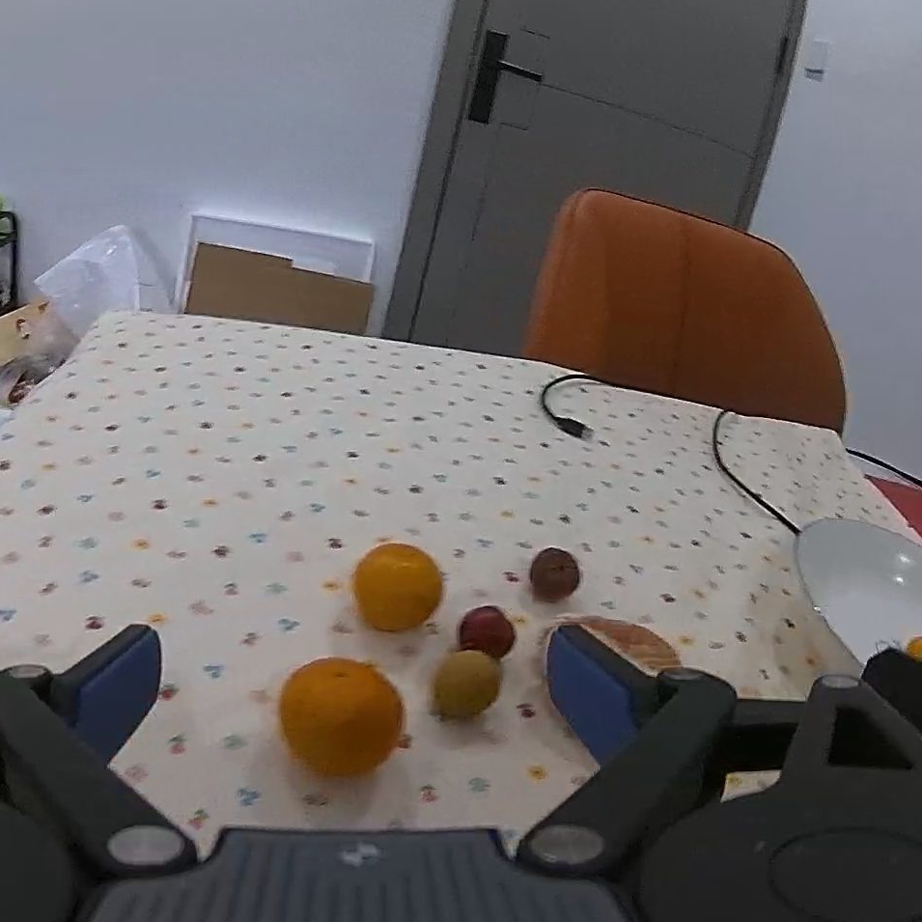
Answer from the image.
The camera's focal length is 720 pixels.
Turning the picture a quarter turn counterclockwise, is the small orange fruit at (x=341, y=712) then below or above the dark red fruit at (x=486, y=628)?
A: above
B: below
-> B
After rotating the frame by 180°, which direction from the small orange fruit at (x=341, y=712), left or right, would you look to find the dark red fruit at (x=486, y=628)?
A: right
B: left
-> B
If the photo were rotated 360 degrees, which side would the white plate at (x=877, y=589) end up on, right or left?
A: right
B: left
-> A
